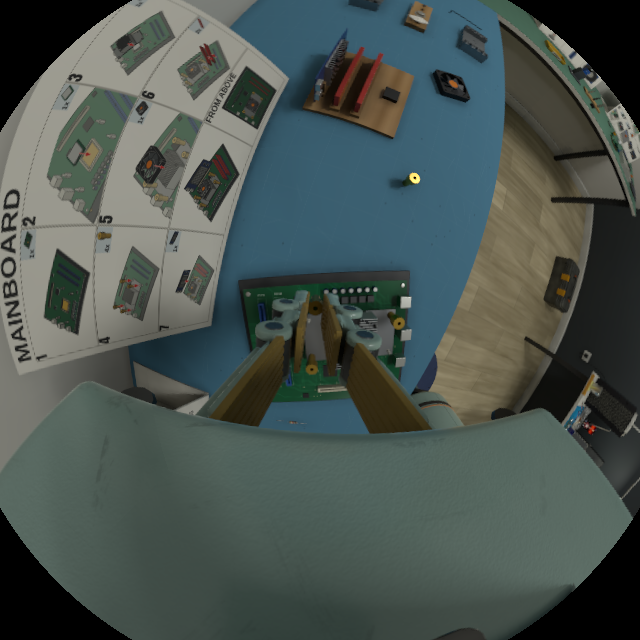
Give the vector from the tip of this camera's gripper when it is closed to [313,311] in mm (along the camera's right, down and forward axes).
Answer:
(-2, -4, 18)

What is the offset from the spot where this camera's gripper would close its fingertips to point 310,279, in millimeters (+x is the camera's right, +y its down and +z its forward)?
(-9, -52, 105)

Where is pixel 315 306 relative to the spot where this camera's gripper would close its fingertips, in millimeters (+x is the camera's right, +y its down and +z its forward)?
(-1, -10, 31)

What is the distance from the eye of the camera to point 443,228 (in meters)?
0.291

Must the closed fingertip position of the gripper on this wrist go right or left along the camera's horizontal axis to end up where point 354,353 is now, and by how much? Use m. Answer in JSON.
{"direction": "right", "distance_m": 0.023}

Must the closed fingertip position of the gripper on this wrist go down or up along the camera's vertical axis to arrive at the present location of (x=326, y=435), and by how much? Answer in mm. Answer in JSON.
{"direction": "down", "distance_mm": 22}

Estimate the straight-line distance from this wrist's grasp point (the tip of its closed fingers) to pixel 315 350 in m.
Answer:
0.122

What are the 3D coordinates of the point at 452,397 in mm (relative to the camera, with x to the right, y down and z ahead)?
(1015, 594, 1436)

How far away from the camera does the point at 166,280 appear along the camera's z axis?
0.746ft

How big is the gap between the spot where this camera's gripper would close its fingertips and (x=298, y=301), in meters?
0.028

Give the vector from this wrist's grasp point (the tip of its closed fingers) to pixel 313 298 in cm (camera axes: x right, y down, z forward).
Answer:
(-0.2, -1.8, 2.3)

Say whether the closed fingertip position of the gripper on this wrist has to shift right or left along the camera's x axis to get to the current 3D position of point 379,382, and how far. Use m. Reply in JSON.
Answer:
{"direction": "right", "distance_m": 0.030}

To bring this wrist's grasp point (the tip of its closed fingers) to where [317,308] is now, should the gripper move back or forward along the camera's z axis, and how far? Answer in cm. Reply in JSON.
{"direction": "forward", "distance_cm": 2.1}

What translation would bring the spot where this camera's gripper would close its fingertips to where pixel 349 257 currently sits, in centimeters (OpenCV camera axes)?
(4.6, -8.4, 10.6)

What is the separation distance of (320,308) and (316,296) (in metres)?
0.027

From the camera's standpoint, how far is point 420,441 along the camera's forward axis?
0.098 ft

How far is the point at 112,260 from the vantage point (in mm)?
154

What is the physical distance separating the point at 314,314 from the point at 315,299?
0.048 ft

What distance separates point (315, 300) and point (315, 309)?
1.1 cm

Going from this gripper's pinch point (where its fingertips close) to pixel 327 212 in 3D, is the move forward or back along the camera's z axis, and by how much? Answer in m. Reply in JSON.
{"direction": "forward", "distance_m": 0.083}
